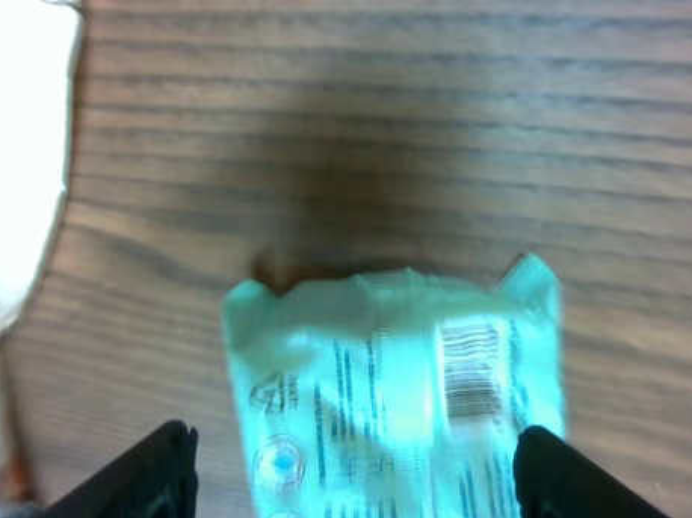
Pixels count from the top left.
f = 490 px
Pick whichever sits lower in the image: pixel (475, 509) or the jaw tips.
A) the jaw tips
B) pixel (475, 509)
B
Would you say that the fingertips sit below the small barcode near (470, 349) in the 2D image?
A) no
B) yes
B
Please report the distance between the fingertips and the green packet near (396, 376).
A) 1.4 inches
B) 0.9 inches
B
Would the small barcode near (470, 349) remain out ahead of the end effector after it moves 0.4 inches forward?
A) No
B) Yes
B
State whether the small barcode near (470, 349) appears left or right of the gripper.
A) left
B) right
B
